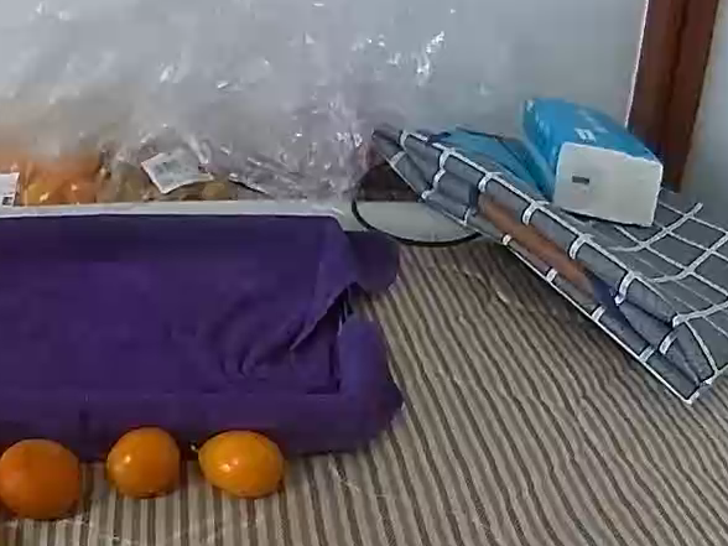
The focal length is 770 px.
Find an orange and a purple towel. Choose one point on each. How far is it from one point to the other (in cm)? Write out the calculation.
Orange: pixel (40, 478), depth ≈ 33.7 cm
Purple towel: pixel (81, 332), depth ≈ 46.6 cm
Gap in the image plane ≈ 7.2 cm
Depth gap = 46.6 - 33.7 = 12.9 cm
Total distance = √(gap in the image plane² + depth gap²) = √(7.2² + 12.9²) = 14.8 cm
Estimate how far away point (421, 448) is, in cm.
39.6
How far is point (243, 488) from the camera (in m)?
0.35
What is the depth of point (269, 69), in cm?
58.7
